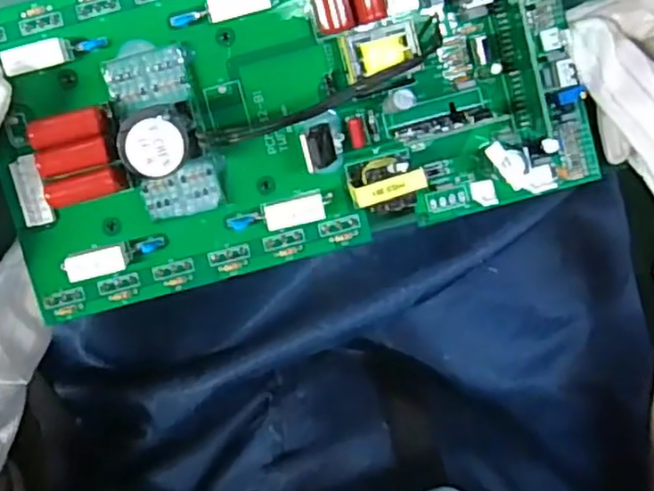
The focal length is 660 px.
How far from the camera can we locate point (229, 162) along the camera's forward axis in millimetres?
257

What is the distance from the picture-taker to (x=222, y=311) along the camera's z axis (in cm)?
39.6

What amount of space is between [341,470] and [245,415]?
0.217ft

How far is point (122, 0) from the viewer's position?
0.234 meters

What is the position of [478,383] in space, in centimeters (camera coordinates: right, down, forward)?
(8.5, 7.6, 42.1)

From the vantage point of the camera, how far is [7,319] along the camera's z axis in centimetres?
25.7

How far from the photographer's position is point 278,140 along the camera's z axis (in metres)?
0.257

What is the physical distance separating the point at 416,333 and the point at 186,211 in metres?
0.207

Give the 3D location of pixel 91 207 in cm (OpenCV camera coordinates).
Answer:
(-9.5, -1.6, 25.5)

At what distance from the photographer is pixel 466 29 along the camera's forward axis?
250mm

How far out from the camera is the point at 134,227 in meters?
0.260

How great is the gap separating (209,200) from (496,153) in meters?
0.110

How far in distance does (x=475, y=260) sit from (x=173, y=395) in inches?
7.01

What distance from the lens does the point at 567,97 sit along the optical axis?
10.13 inches

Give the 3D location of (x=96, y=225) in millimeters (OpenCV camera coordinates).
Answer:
(-93, -9, 258)

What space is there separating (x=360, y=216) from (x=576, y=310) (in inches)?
8.12

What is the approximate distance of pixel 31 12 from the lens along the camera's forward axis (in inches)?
9.09
